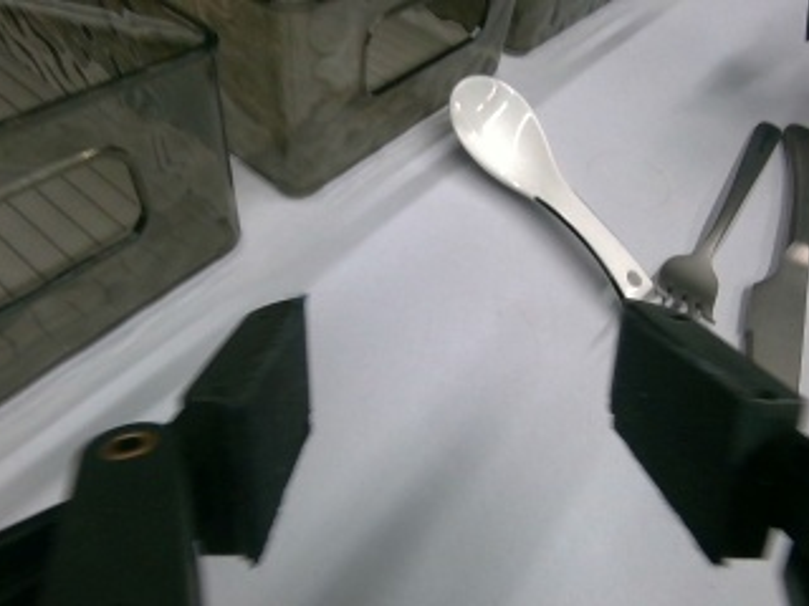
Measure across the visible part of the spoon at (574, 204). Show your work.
Physical size: about 11.9 cm
Edges: (456, 86), (651, 281)
Size in pixels = sqrt((651 - 456)^2 + (281 - 86)^2) = 276 px
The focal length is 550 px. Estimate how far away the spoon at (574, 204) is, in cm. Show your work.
Depth = focal length * physical size / size in pixels = 550 * 11.9 / 276 = 23.7 cm
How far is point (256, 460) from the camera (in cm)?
7.0
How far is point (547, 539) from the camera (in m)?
0.156
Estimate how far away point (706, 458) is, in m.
0.074
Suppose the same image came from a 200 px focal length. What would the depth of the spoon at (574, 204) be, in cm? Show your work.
Depth = focal length * physical size / size in pixels = 200 * 11.9 / 276 = 8.6 cm
